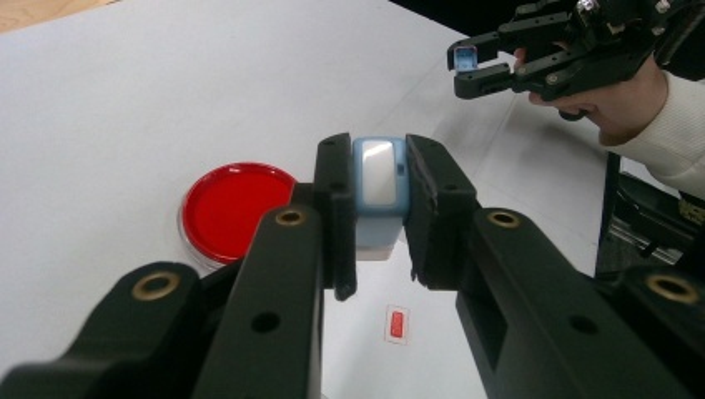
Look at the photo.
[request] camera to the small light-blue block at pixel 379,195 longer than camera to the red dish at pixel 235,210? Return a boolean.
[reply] false
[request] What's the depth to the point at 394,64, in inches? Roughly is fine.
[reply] Roughly 15 in from the viewpoint.
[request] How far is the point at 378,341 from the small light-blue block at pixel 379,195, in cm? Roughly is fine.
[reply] Estimated: 13 cm.
